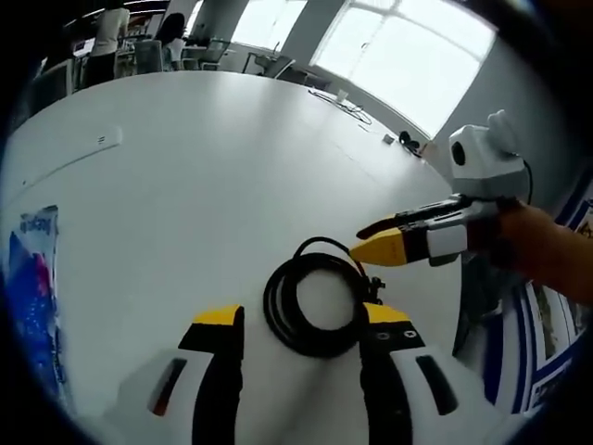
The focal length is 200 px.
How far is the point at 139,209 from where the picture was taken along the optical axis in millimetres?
156

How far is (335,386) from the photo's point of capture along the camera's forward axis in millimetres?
128

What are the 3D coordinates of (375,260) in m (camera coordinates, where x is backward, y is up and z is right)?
(-0.145, -0.031, 0.059)

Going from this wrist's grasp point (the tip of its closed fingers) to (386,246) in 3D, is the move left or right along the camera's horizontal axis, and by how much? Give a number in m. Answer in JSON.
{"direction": "right", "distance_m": 0.068}

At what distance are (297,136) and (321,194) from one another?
19.4 centimetres

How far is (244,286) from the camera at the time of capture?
163mm

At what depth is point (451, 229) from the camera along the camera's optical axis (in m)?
0.111

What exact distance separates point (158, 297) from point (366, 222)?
0.296 metres

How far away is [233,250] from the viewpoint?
181 millimetres

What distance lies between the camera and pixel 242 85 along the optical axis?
578 millimetres

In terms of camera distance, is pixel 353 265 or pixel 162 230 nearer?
pixel 162 230

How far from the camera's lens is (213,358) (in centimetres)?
6.1

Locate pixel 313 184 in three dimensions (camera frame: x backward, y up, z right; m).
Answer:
(-0.311, 0.058, 0.020)

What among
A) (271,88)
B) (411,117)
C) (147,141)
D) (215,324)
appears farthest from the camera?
(411,117)

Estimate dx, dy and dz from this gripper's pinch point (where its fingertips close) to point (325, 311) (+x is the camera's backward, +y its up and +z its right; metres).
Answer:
(-0.053, -0.039, 0.027)

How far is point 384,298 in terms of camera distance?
8.56 inches

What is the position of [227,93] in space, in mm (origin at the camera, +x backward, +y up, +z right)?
(-468, 386, -223)

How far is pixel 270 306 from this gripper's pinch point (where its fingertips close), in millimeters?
45

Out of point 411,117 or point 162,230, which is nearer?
point 162,230

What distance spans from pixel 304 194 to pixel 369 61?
2.285 metres

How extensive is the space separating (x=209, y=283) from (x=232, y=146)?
230 mm

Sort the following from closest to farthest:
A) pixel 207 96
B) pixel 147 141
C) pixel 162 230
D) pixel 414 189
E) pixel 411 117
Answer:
pixel 162 230, pixel 147 141, pixel 207 96, pixel 414 189, pixel 411 117

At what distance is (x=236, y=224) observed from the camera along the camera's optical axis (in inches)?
7.94

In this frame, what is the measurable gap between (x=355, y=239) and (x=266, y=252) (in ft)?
0.435

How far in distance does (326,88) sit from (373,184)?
7.169 feet

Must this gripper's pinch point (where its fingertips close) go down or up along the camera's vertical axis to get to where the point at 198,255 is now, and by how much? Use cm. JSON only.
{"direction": "up", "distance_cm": 1.9}

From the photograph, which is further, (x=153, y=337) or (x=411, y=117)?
(x=411, y=117)
